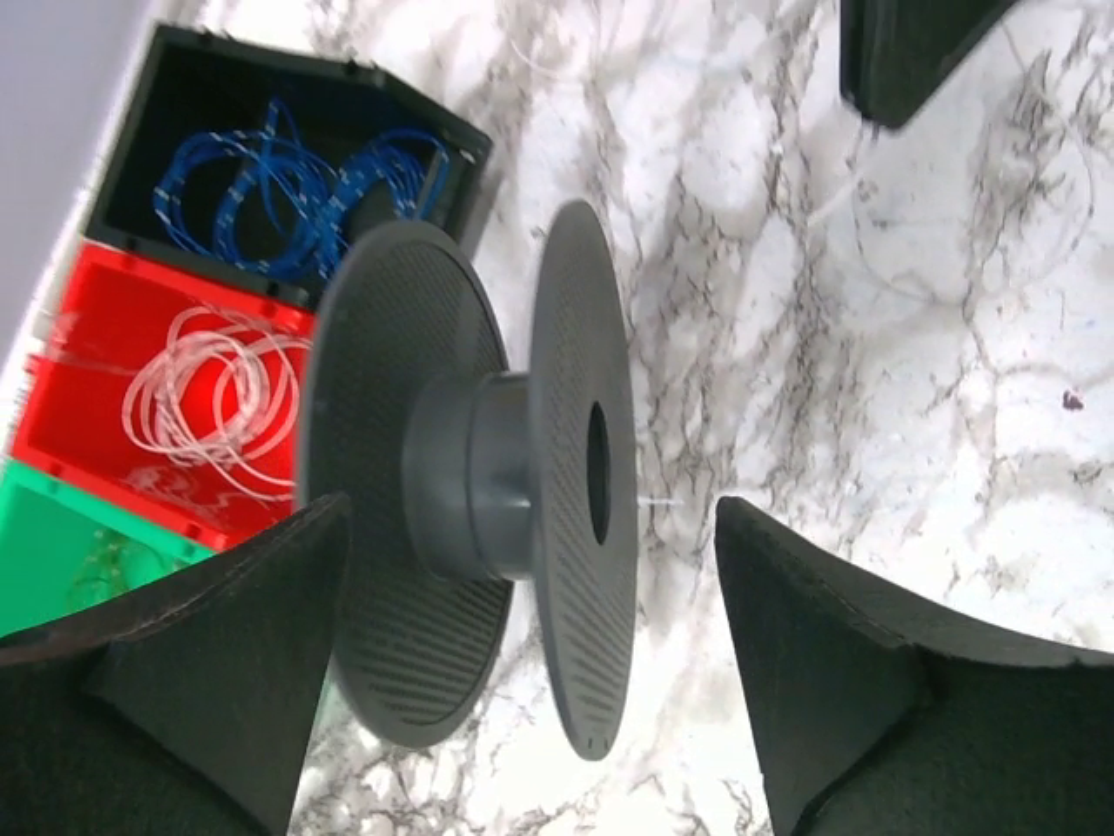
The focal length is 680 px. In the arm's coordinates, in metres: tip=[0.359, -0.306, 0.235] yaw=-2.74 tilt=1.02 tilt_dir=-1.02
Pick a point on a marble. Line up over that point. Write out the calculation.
Marble: at (872, 331)
Going straight down, the gripper lands at: (646, 515)
Offset right in the image: about 0.114 m
Offset up in the image: about 0.090 m
Image right, in the arm's axes = (cos(yaw), sin(yaw)) = (cos(-2.74), sin(-2.74)) = (-0.920, -0.391)
Image up, in the arm's axes = (-sin(yaw), cos(yaw)) = (0.391, -0.920)
Move = offset right * image right + offset up * image up = 0.114 * (-0.920, -0.391) + 0.090 * (0.391, -0.920) = (-0.070, -0.127) m
Target = tip + move = (0.359, -0.306) + (-0.070, -0.127) = (0.289, -0.433) m
Length of the move = sqrt((-0.070)^2 + (-0.127)^2) = 0.145 m
Lined up already (within 0.02 m)? 0.145 >= 0.02, so no
